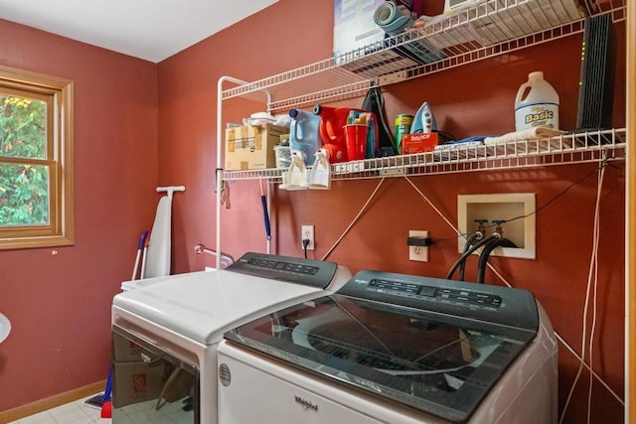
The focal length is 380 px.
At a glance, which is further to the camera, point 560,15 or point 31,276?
point 31,276

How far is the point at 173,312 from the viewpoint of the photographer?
1.16 metres

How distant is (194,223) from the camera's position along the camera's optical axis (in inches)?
101

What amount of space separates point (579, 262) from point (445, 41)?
81 cm

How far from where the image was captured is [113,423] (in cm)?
151

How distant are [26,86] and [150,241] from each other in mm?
1218

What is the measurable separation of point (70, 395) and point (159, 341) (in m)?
1.86

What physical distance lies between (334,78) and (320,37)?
28 cm

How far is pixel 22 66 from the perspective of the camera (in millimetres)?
2283

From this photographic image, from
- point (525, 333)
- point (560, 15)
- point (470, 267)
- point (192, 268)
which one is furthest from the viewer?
point (192, 268)

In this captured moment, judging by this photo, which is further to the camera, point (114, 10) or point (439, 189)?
point (114, 10)

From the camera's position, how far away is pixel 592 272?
3.59 feet

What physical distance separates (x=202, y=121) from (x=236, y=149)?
88 cm

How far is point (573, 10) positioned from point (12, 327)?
307 cm

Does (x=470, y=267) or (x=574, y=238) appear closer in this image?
(x=574, y=238)

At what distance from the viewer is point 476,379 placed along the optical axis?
0.69m

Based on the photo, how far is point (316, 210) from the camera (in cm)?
183

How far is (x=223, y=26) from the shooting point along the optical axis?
2312 millimetres

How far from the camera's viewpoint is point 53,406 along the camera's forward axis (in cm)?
238

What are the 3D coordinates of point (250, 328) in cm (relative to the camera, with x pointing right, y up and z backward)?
(-18, -32, -103)

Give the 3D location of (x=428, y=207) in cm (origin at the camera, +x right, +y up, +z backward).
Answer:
(42, 2, -143)

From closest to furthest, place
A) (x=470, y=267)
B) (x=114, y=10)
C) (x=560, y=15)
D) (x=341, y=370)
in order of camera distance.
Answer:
(x=341, y=370) < (x=560, y=15) < (x=470, y=267) < (x=114, y=10)

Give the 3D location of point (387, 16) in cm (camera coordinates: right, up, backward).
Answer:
(22, 62, -119)
